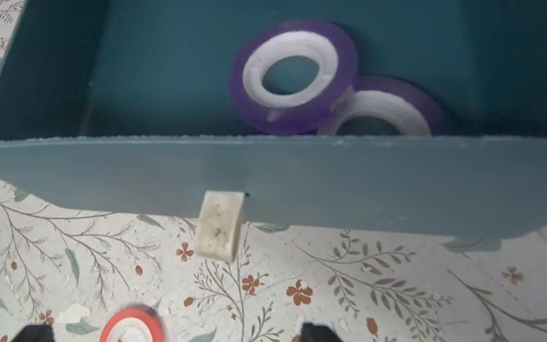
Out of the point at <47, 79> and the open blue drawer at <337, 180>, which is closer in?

The open blue drawer at <337, 180>

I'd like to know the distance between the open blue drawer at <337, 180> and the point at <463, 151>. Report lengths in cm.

3.0cm

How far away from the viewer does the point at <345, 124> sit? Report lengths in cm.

16.7cm

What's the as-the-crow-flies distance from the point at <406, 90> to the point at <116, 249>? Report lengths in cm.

26.1cm

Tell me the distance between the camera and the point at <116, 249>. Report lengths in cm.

31.3cm

